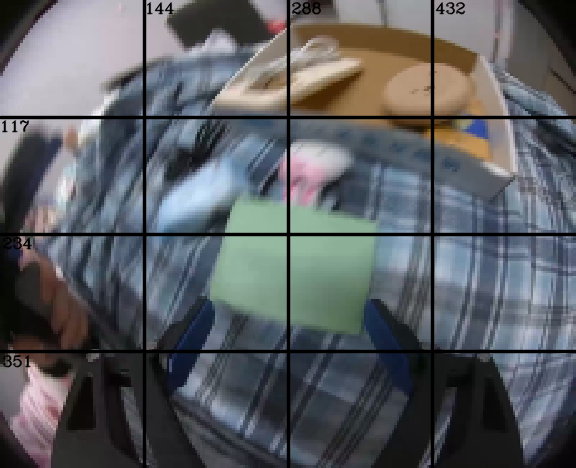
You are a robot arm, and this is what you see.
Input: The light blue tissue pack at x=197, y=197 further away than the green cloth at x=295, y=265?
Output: yes
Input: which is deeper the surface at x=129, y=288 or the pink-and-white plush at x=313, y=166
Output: The surface at x=129, y=288 lies farther out.
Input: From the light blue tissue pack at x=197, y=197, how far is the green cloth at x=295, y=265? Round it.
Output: Just about 8 cm.
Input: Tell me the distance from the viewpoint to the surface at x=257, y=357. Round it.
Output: The surface at x=257, y=357 sits about 12 cm away.
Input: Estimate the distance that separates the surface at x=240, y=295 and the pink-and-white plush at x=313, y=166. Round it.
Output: I'd say 9 cm.
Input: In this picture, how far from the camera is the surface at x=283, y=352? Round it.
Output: It's roughly 12 cm from the lens.
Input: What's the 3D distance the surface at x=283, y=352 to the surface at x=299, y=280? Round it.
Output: Just about 5 cm.
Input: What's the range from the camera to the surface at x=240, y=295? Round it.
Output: The surface at x=240, y=295 sits about 13 cm away.
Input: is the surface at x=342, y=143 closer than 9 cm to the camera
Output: no
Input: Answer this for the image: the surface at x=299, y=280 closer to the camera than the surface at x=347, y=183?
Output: yes
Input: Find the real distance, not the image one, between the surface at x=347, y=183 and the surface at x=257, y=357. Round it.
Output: That's roughly 13 cm.
